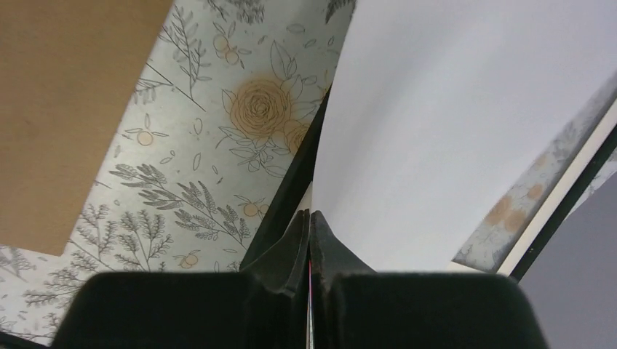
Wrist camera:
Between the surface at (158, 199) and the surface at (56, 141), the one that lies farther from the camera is the surface at (158, 199).
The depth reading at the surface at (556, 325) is 15.4 inches.
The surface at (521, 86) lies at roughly 11.4 inches from the camera.
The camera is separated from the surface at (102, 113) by 7.3 inches.
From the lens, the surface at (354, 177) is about 10.1 inches away.
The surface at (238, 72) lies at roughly 8.0 inches from the camera.
